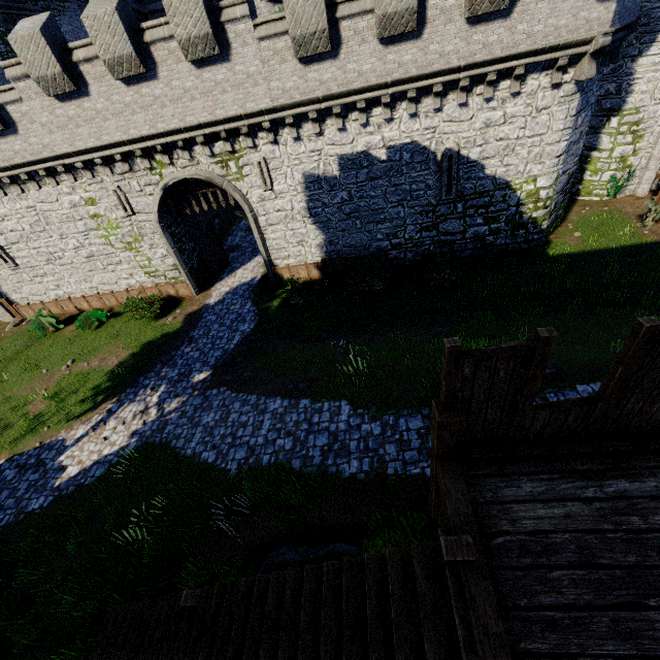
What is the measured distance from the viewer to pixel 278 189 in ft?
52.2

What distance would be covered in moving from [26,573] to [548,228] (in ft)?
81.7

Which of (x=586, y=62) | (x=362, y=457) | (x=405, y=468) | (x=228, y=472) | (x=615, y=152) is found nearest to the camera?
(x=405, y=468)

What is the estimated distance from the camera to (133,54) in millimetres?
11977

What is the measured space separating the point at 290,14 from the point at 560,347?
562 inches

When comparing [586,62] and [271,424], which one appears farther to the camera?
[586,62]

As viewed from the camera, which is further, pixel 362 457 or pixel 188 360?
pixel 188 360

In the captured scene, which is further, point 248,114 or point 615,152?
point 615,152

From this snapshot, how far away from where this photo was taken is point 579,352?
1002 cm

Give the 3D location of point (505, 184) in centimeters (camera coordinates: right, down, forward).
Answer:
(823, -683, 1545)

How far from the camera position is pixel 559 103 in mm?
13352

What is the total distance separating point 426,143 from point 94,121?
46.4 feet

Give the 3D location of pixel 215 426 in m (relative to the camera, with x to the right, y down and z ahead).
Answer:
(-4.19, 3.51, 12.02)

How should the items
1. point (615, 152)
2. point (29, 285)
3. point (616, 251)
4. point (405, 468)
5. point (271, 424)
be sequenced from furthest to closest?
point (29, 285) > point (615, 152) > point (616, 251) > point (271, 424) > point (405, 468)

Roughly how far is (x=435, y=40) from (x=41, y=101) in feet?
51.4

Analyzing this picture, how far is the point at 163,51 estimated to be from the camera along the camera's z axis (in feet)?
40.3

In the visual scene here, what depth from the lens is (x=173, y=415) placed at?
43.4ft

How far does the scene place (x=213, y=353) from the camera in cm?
1568

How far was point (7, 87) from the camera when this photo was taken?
1321 cm

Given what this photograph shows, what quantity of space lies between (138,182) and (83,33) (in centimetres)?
2760

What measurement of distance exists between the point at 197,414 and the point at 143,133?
12020mm

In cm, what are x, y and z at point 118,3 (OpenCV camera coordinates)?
(-727, -1120, 1133)

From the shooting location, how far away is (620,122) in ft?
56.5
